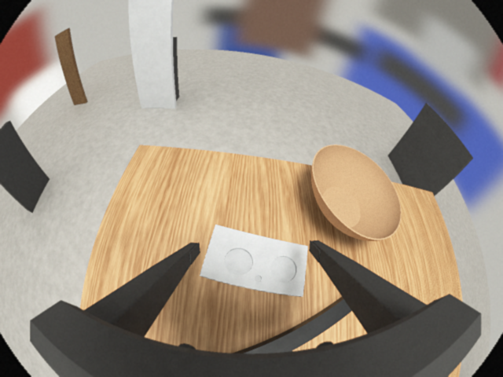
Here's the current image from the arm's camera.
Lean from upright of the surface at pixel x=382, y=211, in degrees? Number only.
38
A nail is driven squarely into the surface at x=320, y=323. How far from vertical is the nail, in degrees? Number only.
0
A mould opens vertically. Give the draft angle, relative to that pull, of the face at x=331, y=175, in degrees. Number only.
45
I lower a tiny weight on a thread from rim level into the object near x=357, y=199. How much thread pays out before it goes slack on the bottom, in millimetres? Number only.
54
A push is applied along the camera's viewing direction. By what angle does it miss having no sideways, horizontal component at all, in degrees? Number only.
36
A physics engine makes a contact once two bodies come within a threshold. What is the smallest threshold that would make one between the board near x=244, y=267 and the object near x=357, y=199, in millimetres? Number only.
39
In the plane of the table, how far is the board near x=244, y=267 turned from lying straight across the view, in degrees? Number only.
11
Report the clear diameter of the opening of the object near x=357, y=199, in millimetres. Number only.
150
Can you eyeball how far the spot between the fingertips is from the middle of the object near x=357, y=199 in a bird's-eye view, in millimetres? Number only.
162
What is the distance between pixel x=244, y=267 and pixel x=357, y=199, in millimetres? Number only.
208
